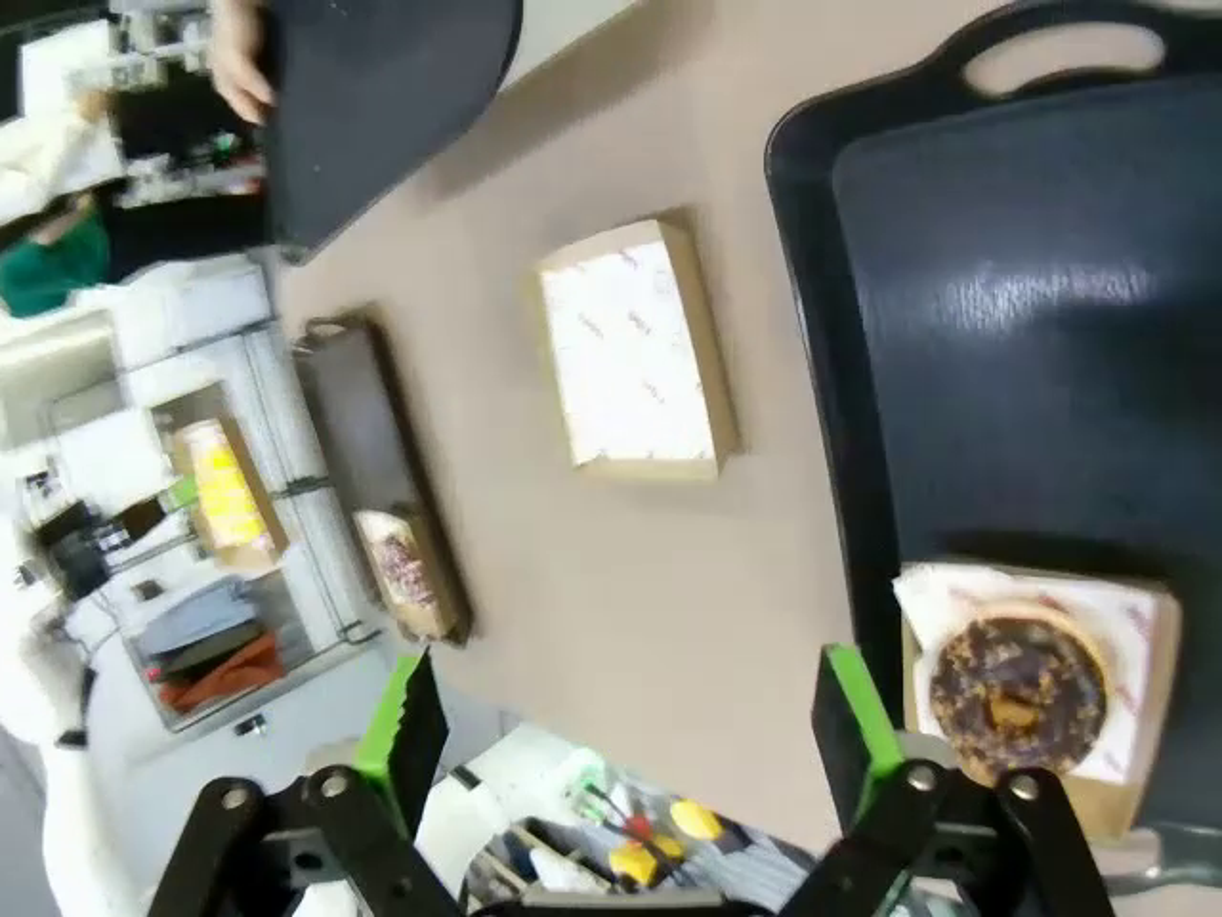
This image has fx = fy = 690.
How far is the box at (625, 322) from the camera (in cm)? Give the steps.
Real size ≈ 15.3 cm
Edges: (603, 231), (663, 480)
Size in the image = √((663 - 603)² + (480 - 231)²) = 256 px
Distance from the camera = focal length × real size / size in the image = 690 × 15.3 / 256 = 41.2 cm
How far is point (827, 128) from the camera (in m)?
0.27
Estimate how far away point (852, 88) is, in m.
0.24
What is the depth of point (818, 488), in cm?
36.0
